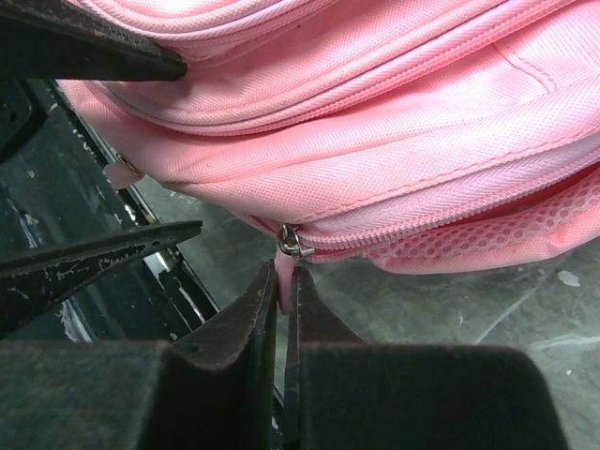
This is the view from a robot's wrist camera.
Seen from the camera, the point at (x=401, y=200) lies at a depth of 109 millimeters.
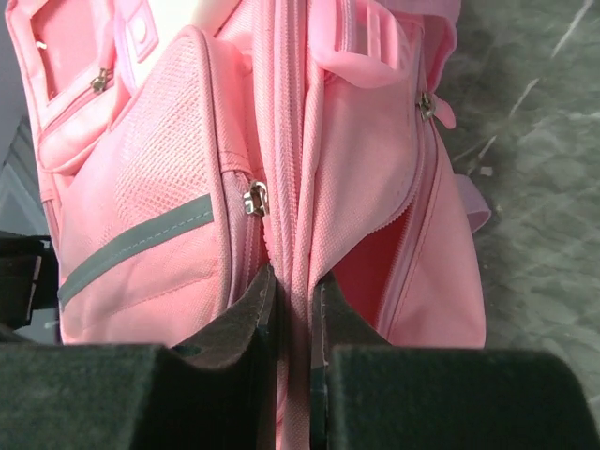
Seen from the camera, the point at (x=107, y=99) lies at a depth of 267 millimeters.
